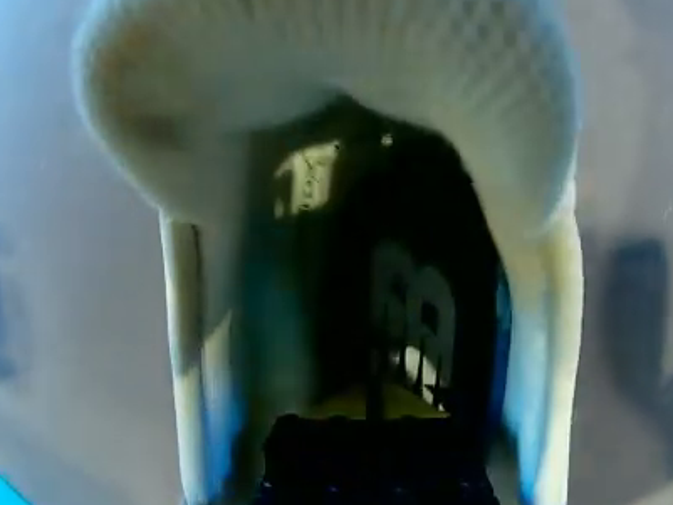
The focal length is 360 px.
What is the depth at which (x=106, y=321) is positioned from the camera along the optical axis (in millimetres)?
158

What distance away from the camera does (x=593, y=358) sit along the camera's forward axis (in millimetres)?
122

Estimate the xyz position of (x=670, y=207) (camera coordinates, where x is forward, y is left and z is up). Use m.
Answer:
(0.111, -0.156, 0.021)

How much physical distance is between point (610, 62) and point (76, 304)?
305 mm

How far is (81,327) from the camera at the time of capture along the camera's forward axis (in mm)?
162

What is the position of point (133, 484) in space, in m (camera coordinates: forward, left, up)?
(0.167, 0.138, -0.150)

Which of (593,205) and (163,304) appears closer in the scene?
(593,205)

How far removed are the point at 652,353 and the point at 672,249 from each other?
0.052m

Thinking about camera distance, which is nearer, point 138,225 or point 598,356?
point 598,356

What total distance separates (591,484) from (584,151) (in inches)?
6.84

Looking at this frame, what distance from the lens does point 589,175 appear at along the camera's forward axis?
0.118 m

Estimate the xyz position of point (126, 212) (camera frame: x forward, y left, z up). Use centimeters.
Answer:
(15.1, 10.3, 1.9)

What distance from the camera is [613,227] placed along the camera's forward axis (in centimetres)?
11.7

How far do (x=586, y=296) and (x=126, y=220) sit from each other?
0.696 feet

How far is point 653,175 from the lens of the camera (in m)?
0.112

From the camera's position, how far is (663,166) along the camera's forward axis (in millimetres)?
110

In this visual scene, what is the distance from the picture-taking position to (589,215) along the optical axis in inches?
4.69

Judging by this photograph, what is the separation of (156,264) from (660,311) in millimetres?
239

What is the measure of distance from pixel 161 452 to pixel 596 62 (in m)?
0.299

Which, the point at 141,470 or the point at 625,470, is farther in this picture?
the point at 141,470

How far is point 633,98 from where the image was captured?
0.363 ft
